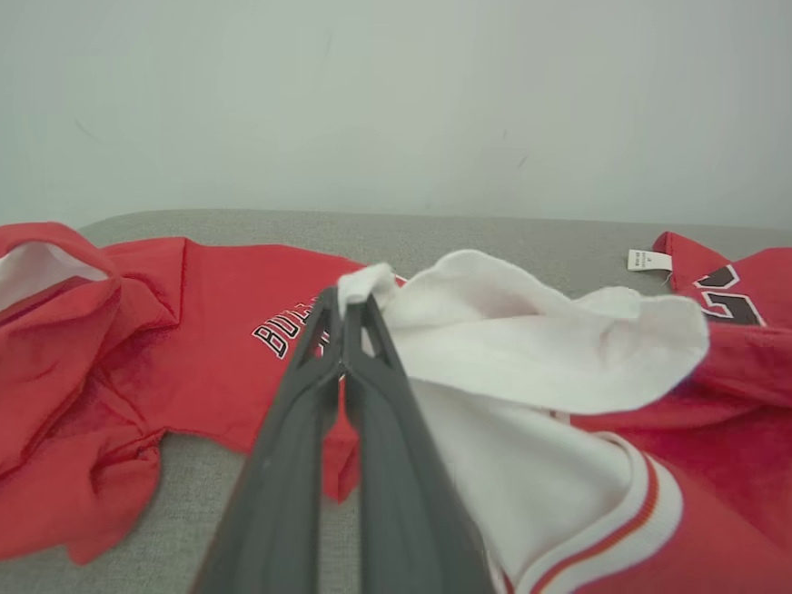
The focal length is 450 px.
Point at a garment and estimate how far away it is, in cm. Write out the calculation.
Position in the image: (57, 350)
Endpoints: (71, 556), (101, 249)
Span in the image = sqrt((101 - 71)**2 + (556 - 249)**2) = 308 px
Actual span ~ 12.7 cm
Distance from the camera = focal length * actual span / span in the image = 450 * 12.7 / 308 = 18.6 cm
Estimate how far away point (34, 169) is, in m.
0.58
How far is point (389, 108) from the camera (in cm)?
53.5
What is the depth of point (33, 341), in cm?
17.6
